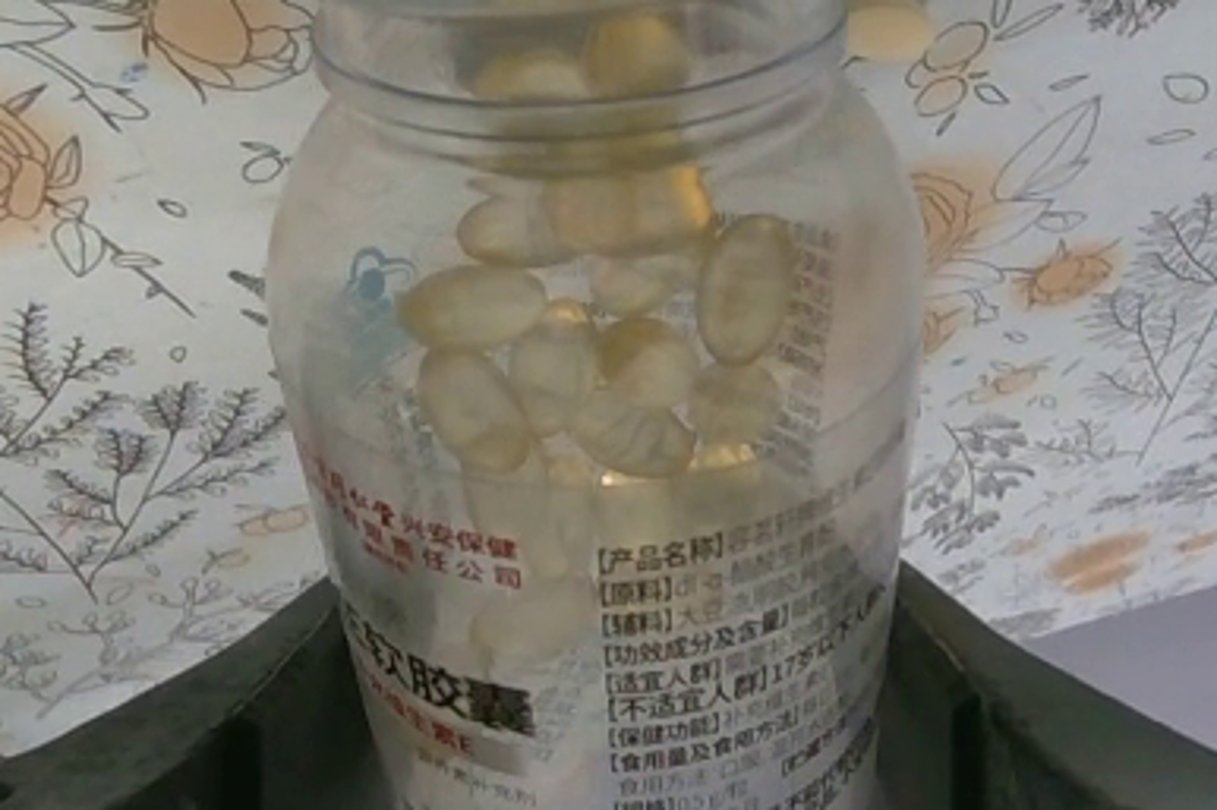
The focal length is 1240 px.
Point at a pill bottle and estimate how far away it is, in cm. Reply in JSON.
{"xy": [597, 237], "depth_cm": 7.3}
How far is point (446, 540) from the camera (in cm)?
8.2
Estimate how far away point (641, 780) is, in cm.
9.4
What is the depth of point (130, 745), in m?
0.084
